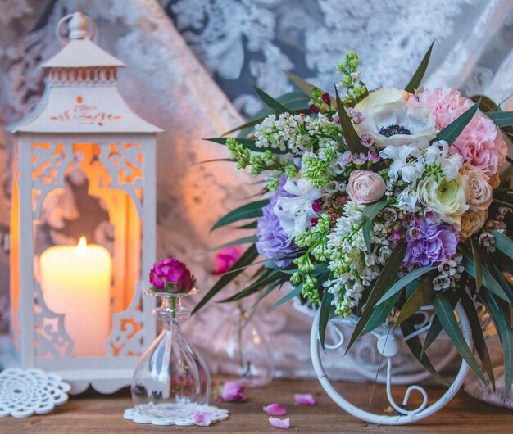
Input: If you stretched a string from the white metal lantern located at 83,278 straight to the glass bud vase located at 170,365, how long would it be? Measure in inches. Round it.
Output: Somewhere around 6 inches.
Input: The glass bud vase located at 170,365 — depth? Measure in inches. Round it.
Output: Its depth is about 36 inches.
Input: From this vantage point, how far off is the white metal lantern located at 83,278? Measure in inches. Round it.
Output: The depth is 40 inches.
Input: What is the distance between the white crochet doily located at 174,414 and the white metal bouquet stand located at 388,353, measured point to point? Measure in inches. Round it.
Output: Looks like 8 inches.
Input: What's farther from the viewpoint: the lit candle located at 79,293 or pixel 392,277?
Output: It's the lit candle located at 79,293.
Input: between pixel 322,125 and pixel 108,119 which is further from camera
Output: Pixel 108,119 is further.
